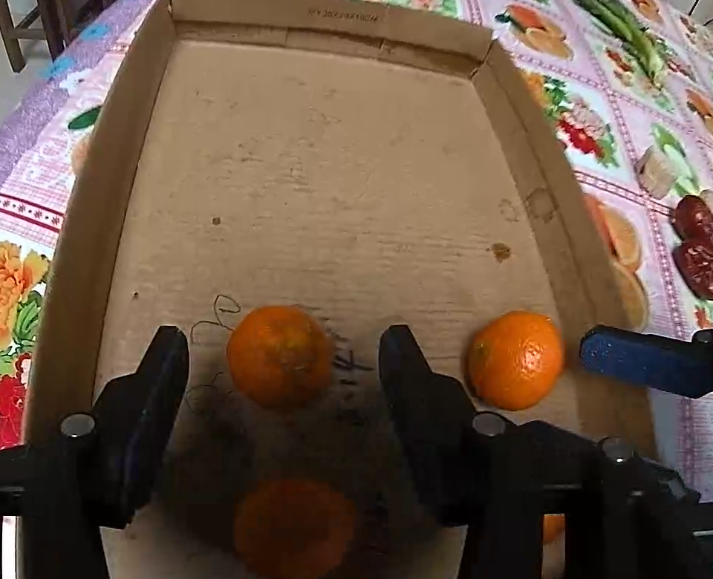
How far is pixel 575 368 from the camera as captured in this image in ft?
0.613

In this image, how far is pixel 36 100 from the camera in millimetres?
185

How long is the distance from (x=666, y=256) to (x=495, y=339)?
0.596 ft

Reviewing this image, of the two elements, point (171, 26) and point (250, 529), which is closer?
point (250, 529)

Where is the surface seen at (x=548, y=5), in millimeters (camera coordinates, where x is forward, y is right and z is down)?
(391, 221, -288)

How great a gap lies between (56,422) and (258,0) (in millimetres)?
227

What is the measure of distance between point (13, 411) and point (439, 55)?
291mm

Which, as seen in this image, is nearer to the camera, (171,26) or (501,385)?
(501,385)

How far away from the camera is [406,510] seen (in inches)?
5.71

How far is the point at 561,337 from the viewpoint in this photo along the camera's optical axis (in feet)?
0.649

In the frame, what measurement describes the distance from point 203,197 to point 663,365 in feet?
0.626

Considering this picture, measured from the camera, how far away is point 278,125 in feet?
0.685

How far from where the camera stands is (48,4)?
90.3cm

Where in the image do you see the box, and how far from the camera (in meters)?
(306, 148), 0.206 meters

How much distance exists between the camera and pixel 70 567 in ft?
0.150

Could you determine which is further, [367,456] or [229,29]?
[229,29]

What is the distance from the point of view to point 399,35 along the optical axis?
24.1 cm

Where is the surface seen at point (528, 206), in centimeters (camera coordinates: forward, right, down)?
(22.6, 9.1, -4.0)
